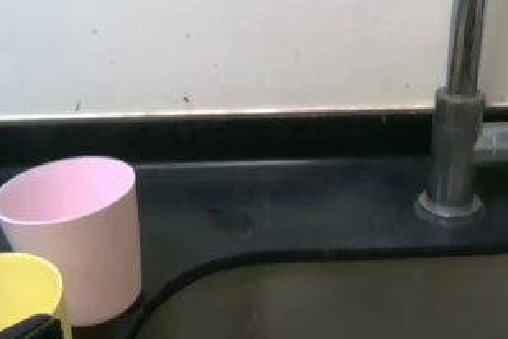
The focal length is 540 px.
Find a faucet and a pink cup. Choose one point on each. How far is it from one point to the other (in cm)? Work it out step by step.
Faucet: pixel (469, 143), depth ~ 38.5 cm
Pink cup: pixel (74, 188), depth ~ 34.0 cm
Difference in the image plane ~ 26.3 cm
Depth difference = 38.5 - 34.0 = 4.5 cm
Straight-line distance = sqrt(difference in the image plane**2 + depth difference**2) = sqrt(26.3**2 + 4.5**2) = 26.7 cm
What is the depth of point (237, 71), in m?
0.478
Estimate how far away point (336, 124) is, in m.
0.482
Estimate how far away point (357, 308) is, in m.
0.394
